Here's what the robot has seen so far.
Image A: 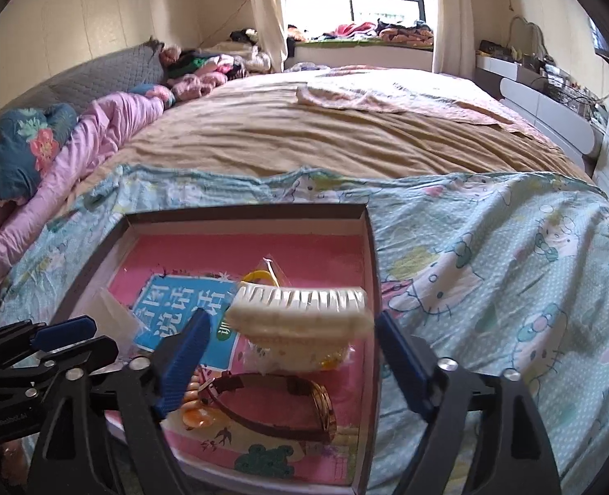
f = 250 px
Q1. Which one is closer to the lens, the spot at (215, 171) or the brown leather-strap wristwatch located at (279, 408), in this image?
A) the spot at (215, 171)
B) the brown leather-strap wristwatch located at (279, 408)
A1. B

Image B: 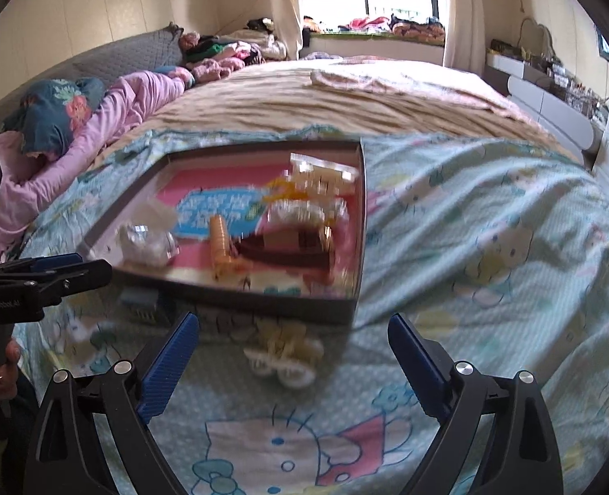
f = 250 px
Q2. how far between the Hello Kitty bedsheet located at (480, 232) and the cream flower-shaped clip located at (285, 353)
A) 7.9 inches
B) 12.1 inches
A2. A

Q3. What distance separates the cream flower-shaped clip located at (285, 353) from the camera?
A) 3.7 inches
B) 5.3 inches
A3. B

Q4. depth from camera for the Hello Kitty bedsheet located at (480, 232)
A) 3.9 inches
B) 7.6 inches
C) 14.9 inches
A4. B

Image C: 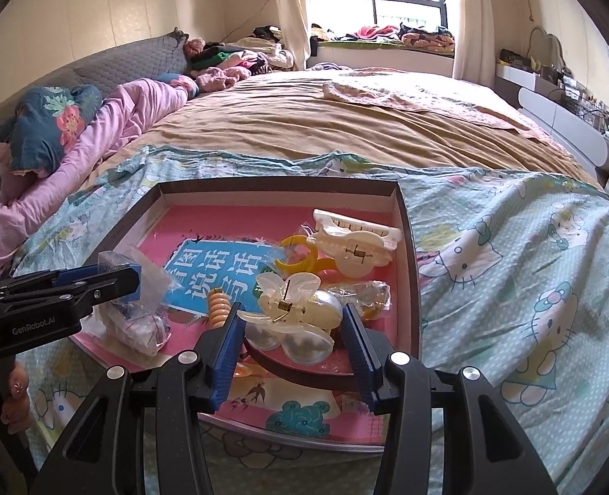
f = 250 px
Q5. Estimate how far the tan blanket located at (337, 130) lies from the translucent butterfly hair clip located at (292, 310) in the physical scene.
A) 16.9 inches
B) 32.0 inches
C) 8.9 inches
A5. A

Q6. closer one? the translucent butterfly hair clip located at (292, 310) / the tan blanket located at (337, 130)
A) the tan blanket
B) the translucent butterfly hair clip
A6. B

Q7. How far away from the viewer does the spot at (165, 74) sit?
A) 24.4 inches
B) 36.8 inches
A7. B

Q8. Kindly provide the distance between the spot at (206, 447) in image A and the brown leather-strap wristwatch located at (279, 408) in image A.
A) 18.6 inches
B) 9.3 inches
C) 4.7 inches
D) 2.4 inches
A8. D

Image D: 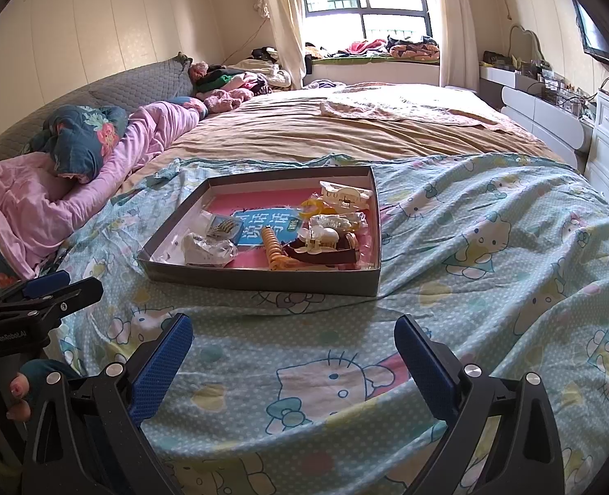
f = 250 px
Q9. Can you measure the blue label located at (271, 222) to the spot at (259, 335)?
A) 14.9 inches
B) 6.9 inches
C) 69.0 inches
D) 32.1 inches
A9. B

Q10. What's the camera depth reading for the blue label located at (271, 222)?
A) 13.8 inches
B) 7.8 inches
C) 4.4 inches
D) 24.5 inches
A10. A

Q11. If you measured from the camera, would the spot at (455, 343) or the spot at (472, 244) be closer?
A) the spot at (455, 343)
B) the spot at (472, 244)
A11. A

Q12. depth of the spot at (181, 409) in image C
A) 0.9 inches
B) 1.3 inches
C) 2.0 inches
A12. C

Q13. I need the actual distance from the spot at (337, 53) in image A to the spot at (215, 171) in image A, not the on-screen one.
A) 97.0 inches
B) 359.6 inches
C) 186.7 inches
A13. A

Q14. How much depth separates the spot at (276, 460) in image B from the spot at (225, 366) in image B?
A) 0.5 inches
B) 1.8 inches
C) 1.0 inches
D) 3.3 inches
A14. B

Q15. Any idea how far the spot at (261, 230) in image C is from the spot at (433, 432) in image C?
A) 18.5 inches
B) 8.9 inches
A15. B

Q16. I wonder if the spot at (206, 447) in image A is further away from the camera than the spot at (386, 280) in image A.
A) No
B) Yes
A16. A

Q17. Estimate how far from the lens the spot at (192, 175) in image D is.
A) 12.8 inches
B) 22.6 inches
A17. B

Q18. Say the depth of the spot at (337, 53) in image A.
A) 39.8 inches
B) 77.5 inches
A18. B

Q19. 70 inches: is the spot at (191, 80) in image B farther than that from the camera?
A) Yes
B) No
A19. B

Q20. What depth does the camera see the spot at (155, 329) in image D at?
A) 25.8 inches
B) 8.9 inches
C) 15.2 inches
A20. B

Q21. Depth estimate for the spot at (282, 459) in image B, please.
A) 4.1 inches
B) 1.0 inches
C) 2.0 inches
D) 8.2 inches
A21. A

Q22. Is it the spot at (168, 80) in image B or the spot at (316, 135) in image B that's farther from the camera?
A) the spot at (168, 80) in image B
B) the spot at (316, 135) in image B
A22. A

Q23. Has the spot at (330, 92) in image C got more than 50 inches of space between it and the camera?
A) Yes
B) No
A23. B

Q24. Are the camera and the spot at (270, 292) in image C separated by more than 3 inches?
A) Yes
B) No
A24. A

